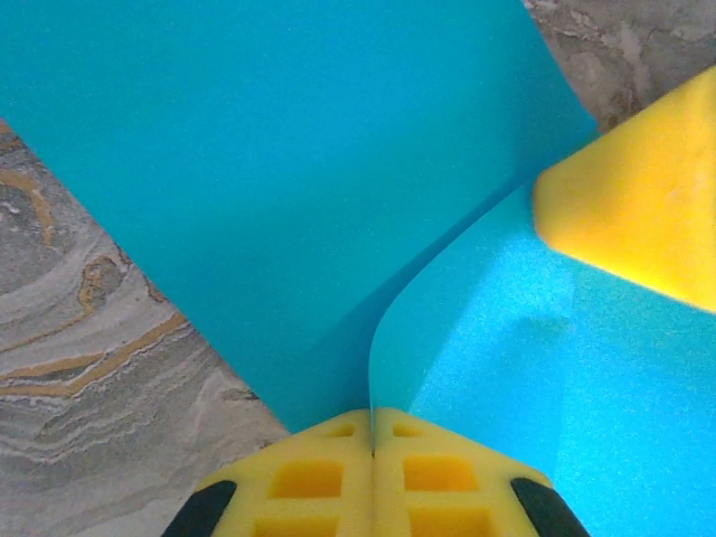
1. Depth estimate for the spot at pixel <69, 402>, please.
8.1 cm
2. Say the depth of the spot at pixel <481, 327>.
9.6 cm
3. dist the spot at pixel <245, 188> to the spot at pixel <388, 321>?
3.9 cm
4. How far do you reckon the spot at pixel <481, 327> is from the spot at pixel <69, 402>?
8.3 cm
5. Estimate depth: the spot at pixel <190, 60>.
8.1 cm
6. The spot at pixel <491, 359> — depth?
9.7 cm
